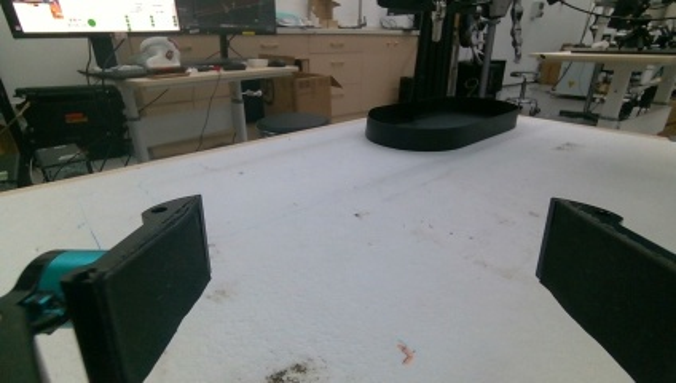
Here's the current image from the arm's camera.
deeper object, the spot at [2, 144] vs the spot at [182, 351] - The spot at [2, 144]
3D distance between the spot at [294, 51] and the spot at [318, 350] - 9.1 feet
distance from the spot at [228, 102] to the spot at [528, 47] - 12.0 feet
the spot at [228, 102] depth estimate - 6.8 feet
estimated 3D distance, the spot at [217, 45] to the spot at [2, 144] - 4.4 feet
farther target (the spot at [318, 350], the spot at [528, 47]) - The spot at [528, 47]
